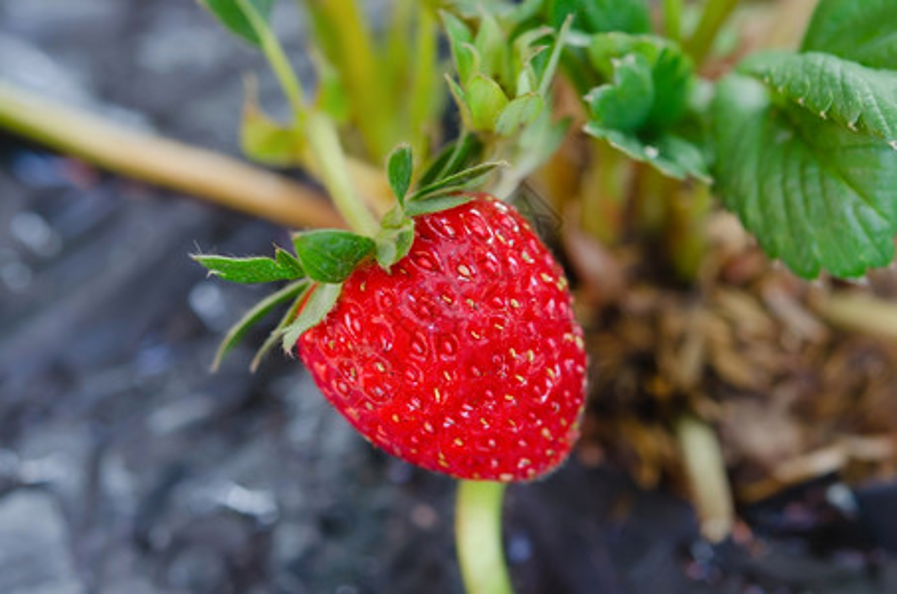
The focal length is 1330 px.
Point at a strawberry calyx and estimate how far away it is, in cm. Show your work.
Position in the image: (341, 250)
Opposite edges: (214, 357), (499, 163)
Apparent size = √((499 − 214)² + (357 − 163)²) = 345 px
True size ≈ 4.2 cm
Distance = focal length × true size ÷ apparent size = 1330 × 4.2 ÷ 345 = 16.2 cm
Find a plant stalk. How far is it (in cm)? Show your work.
Position in the image: (705, 478)
Opposite edges: (690, 416), (721, 539)
Apparent size = √((721 − 690)² + (539 − 416)²) = 127 px
True size ≈ 2.3 cm
Distance = focal length × true size ÷ apparent size = 1330 × 2.3 ÷ 127 = 24.1 cm
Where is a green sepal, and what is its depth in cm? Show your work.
Position in the image: (248, 268)
Opposite edges: (191, 256), (301, 276)
Apparent size = √((301 − 191)² + (276 − 256)²) = 112 px
True size ≈ 1.3 cm
Distance = focal length × true size ÷ apparent size = 1330 × 1.3 ÷ 112 = 15.4 cm
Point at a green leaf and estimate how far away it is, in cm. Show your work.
Position in the image: (644, 103)
Opposite edges: (612, 34), (680, 179)
Apparent size = √((680 − 612)² + (179 − 34)²) = 160 px
True size ≈ 2.2 cm
Distance = focal length × true size ÷ apparent size = 1330 × 2.2 ÷ 160 = 18.3 cm
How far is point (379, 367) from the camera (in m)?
0.165
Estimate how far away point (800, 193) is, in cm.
17.7
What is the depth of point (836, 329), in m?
0.241
